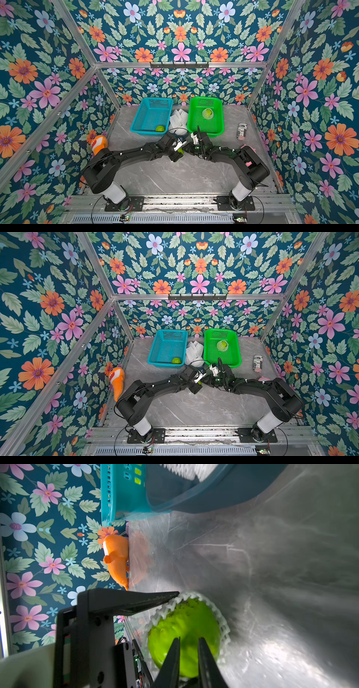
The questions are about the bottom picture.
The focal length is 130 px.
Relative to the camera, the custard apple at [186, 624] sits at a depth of 0.115 m.
